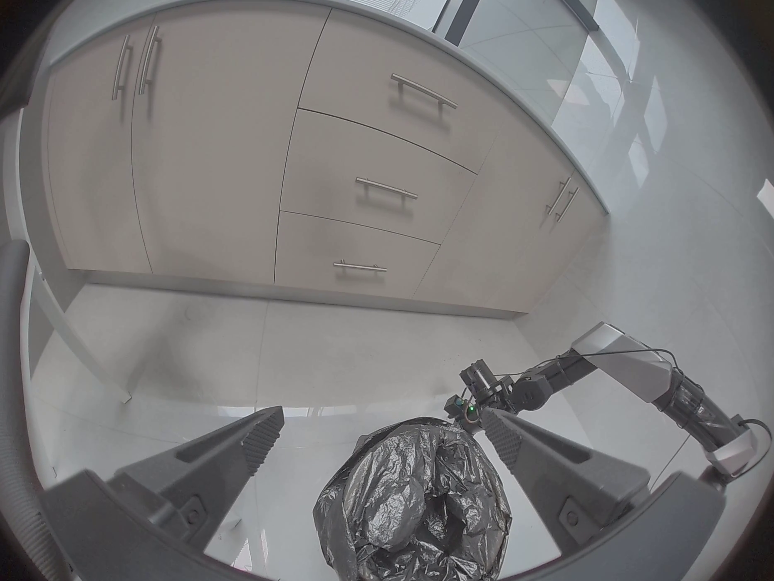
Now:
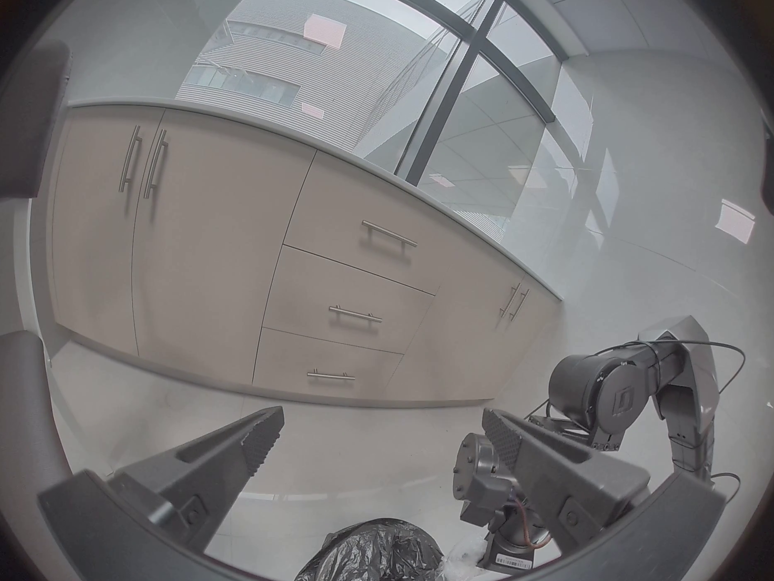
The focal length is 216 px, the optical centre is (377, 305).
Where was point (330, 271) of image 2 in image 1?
[355, 137]
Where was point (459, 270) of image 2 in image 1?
[505, 148]
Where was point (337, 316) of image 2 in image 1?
[365, 193]
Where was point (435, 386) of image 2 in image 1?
[472, 288]
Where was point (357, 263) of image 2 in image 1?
[387, 127]
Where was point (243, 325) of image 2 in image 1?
[259, 212]
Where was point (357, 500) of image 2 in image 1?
[390, 404]
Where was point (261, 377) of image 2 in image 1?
[284, 274]
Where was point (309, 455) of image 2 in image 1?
[338, 358]
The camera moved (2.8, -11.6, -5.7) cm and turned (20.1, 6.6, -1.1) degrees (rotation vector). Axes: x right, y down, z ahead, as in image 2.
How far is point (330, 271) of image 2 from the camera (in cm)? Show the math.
Match in image 1: (355, 137)
Lens distortion: too large to triangulate
Depth ≈ 52.0 cm
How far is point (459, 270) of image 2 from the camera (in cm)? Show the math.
Match in image 1: (505, 148)
Lens distortion: too large to triangulate
Depth ≈ 63.8 cm
